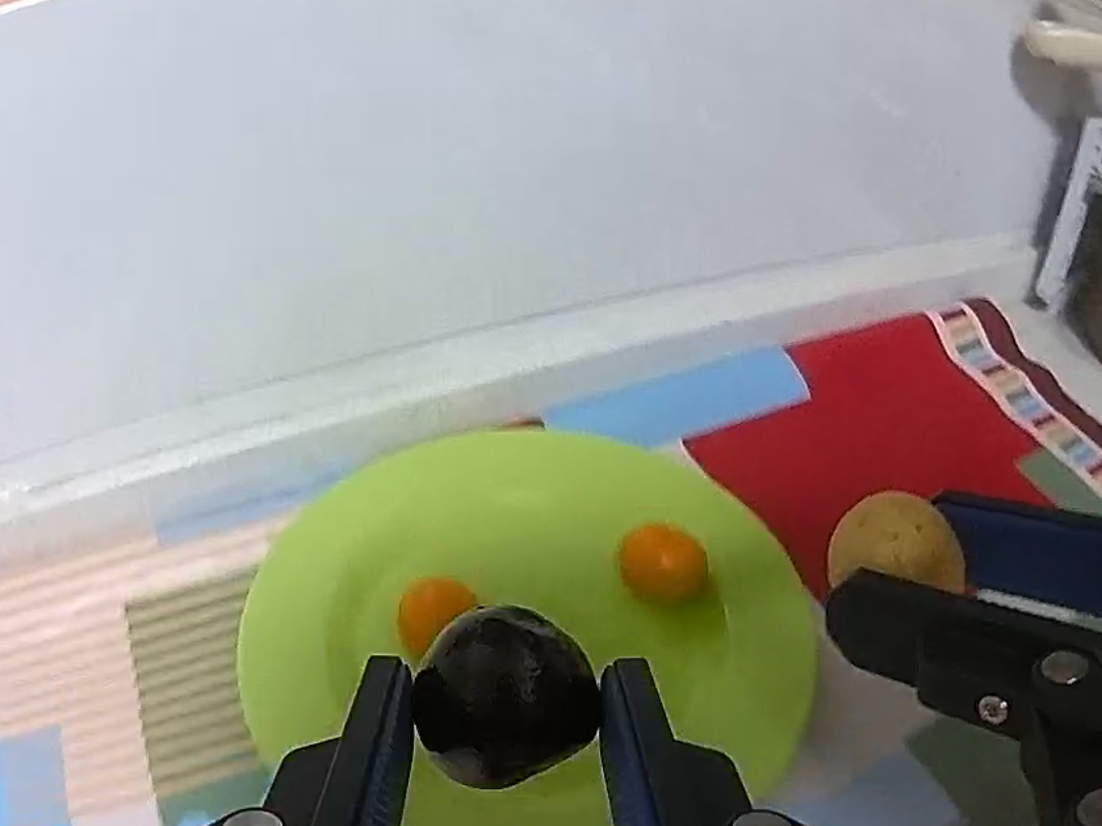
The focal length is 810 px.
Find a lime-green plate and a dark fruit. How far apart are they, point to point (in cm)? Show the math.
Lime-green plate: at (526, 512), depth ≈ 35.4 cm
Dark fruit: at (503, 690), depth ≈ 11.1 cm
Difference in the image plane ≈ 1.7 cm
Depth difference = 35.4 - 11.1 = 24.3 cm
Total distance = √(difference in the image plane² + depth difference²) = √(1.7² + 24.3²) = 24.4 cm
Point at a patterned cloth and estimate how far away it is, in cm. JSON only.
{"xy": [51, 713], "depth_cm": 28.0}
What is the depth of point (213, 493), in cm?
34.5
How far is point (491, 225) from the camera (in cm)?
34.1
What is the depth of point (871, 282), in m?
0.45
